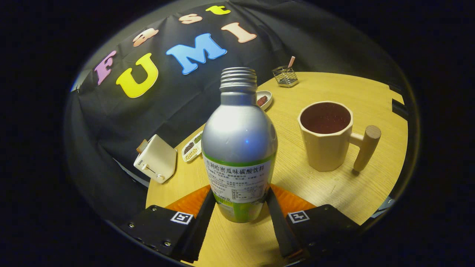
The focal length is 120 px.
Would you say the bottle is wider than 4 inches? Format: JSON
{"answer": false}
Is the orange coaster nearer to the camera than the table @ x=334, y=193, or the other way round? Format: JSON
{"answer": "orange coaster"}
